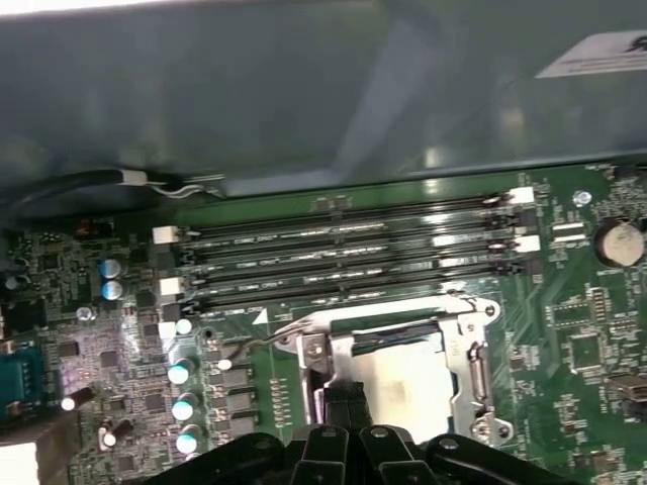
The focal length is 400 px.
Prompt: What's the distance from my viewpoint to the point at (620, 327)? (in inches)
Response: 7.4 in from the camera.

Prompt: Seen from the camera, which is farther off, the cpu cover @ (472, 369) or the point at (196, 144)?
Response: The cpu cover @ (472, 369) is more distant.

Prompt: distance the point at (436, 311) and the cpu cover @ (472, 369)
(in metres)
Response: Just about 0.030 m.

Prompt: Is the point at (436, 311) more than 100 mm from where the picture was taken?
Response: Yep

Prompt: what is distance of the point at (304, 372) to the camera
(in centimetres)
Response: Estimated at 17.2 cm.

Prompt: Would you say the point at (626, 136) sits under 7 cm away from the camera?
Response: Nope

